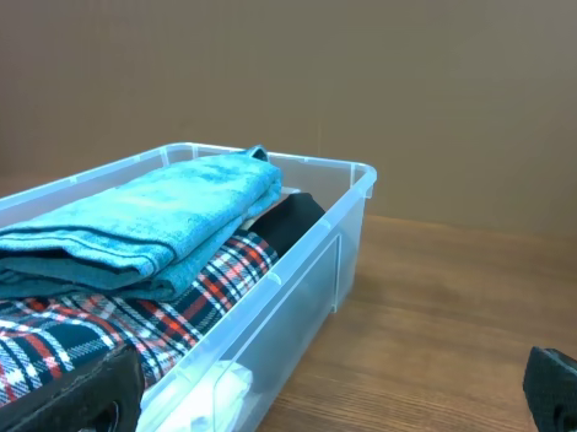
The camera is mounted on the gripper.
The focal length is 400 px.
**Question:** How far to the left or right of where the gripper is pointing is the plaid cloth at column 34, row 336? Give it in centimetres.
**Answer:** 16.6 centimeters left

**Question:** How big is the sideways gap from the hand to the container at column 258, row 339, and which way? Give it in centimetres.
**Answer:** 5.0 centimeters left

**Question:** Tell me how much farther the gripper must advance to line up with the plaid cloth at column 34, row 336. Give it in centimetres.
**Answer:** 9.3 centimeters

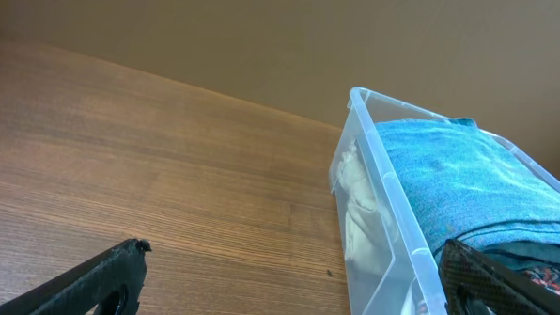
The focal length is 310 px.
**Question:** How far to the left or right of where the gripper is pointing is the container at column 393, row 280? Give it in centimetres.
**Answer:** 7.0 centimeters right

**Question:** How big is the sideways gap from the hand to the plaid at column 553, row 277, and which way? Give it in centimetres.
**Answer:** 21.1 centimeters right

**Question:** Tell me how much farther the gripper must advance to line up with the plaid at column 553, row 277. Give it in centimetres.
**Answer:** 10.3 centimeters

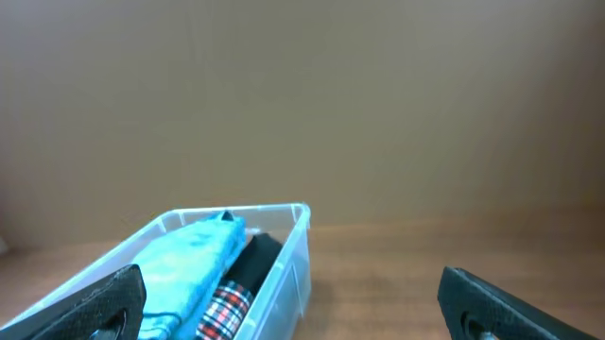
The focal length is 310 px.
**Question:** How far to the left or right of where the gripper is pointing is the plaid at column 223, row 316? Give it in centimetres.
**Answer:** 7.6 centimeters left

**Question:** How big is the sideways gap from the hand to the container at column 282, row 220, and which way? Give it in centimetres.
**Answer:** 2.9 centimeters left

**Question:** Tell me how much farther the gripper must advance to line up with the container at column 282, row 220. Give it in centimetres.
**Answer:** 32.6 centimeters

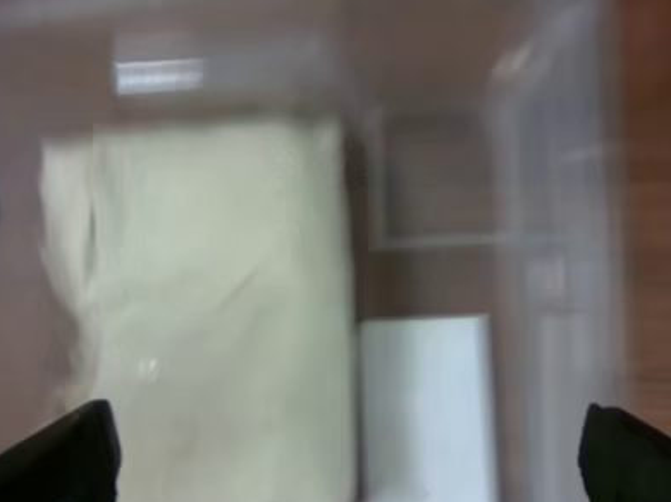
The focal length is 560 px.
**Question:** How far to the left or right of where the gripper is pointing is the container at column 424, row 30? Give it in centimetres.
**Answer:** 3.2 centimeters right

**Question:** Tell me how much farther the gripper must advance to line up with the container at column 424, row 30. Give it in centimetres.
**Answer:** 25.5 centimeters

